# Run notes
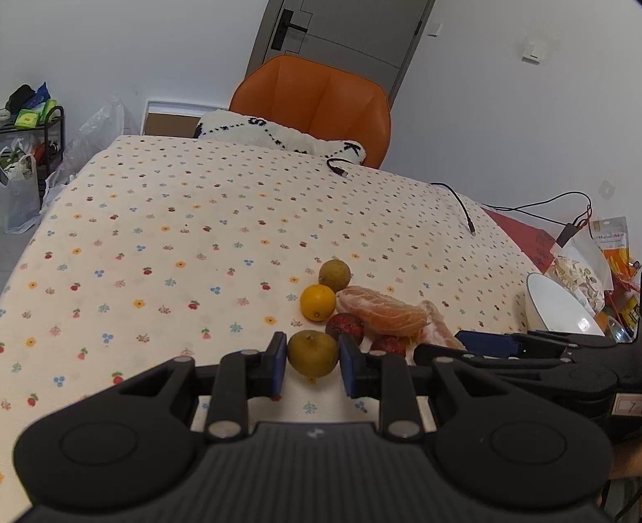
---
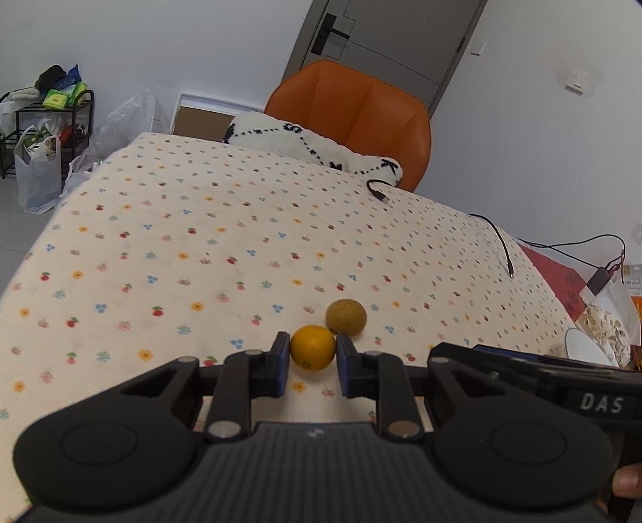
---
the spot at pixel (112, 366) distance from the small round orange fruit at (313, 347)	109 millimeters
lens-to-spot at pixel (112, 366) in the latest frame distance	128 millimeters
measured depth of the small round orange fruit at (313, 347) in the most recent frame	146 millimeters
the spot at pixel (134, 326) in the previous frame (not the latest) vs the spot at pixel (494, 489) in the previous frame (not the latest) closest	the spot at pixel (494, 489) in the previous frame (not the latest)
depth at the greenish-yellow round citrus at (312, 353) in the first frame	145 millimeters
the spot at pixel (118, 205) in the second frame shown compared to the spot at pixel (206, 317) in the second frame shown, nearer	the spot at pixel (206, 317) in the second frame shown
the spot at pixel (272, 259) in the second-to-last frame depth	253 millimeters
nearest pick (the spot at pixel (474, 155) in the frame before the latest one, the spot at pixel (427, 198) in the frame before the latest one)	the spot at pixel (427, 198) in the frame before the latest one
